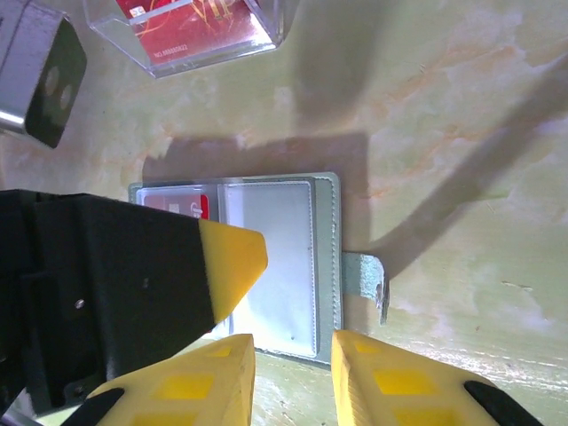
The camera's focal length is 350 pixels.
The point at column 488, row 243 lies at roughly 14.9 cm from the camera.
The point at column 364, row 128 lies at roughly 17.1 cm from the camera.
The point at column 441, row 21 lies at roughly 15.2 cm from the camera.
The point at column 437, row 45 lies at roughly 15.3 cm from the camera.
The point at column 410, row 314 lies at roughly 16.7 cm from the camera.
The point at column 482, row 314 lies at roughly 15.2 cm from the camera.
